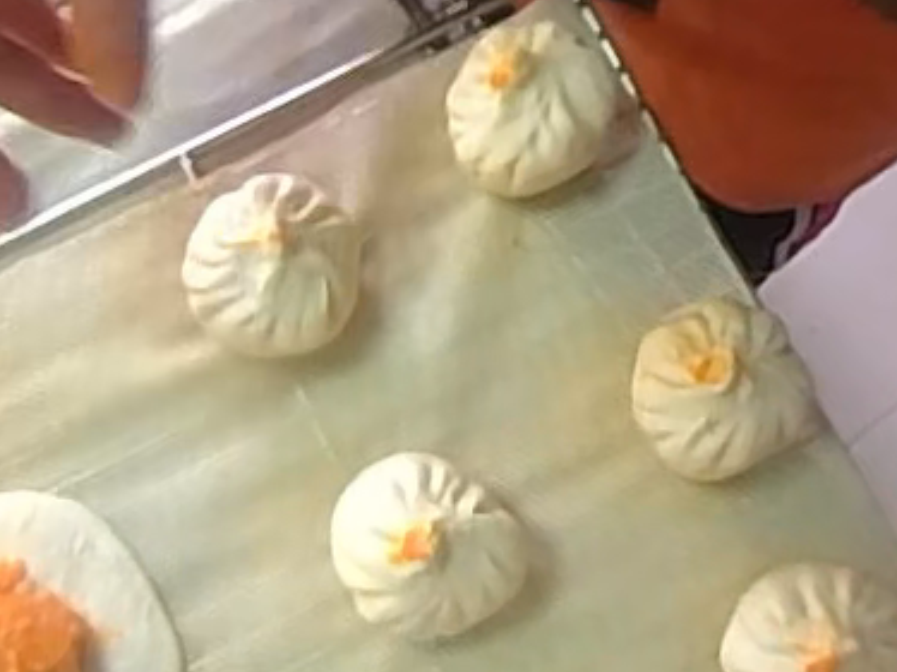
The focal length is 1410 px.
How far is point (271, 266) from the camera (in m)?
0.42
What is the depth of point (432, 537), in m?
0.40
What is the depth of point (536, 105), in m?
0.44
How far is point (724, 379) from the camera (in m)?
0.41
